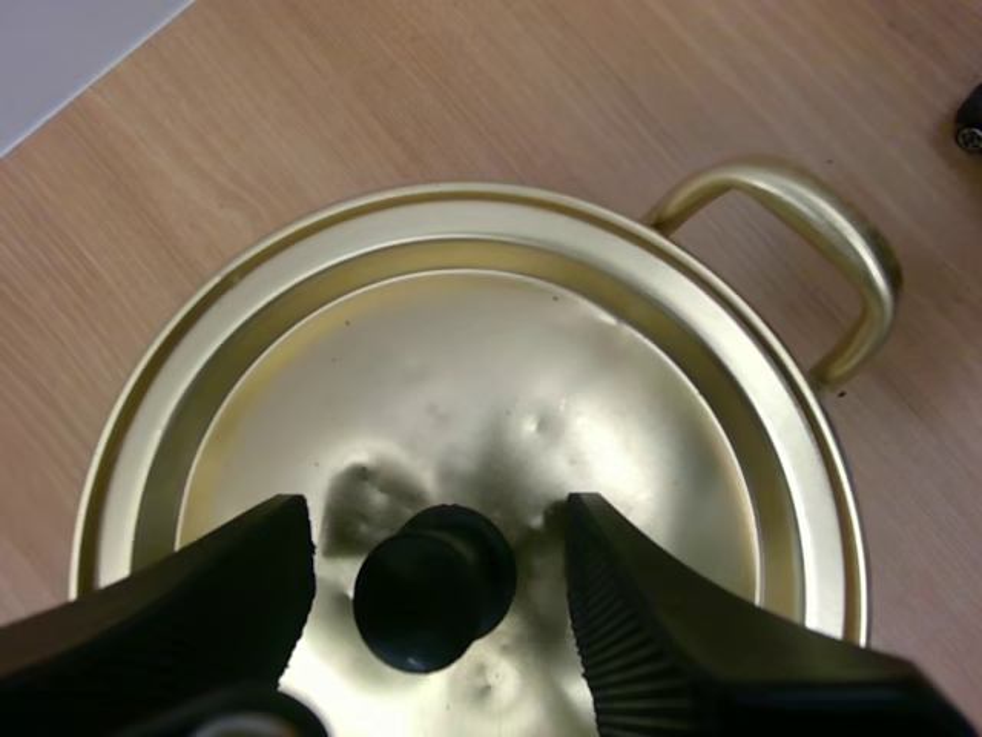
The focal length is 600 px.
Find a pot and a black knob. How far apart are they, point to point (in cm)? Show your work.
Pot: pixel (496, 349), depth ≈ 14.0 cm
Black knob: pixel (434, 587), depth ≈ 10.7 cm
Offset in the image plane ≈ 4.5 cm
Depth offset = 14.0 - 10.7 = 3.3 cm
Straight-line distance = sqrt(offset in the image plane^2 + depth offset^2) = sqrt(4.5^2 + 3.3^2) = 5.6 cm
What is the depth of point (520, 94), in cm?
21.7
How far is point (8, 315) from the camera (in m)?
0.227
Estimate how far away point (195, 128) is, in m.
0.229
